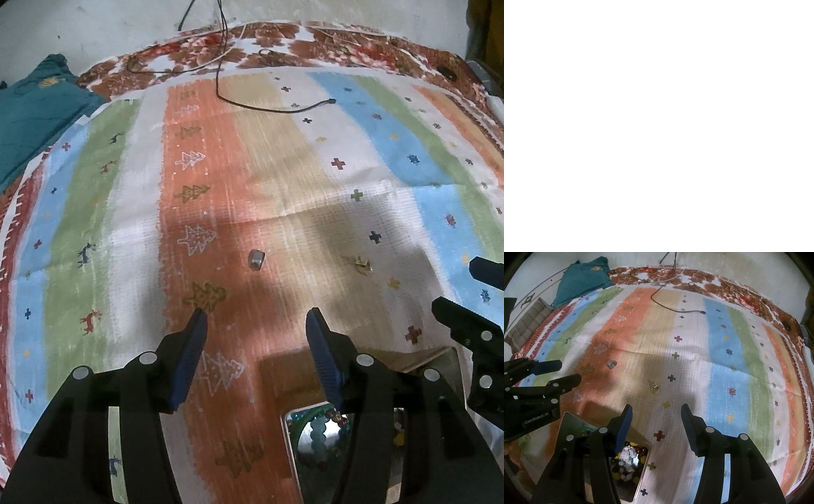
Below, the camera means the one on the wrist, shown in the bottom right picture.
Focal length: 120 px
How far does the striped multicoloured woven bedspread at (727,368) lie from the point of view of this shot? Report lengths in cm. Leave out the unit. 24.7
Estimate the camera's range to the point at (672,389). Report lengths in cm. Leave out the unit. 22.9
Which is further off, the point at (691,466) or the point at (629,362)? point at (629,362)
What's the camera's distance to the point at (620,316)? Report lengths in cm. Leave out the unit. 33.4
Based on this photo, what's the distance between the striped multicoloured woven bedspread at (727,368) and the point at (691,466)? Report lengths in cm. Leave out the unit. 22.2
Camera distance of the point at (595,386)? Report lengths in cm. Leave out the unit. 22.4
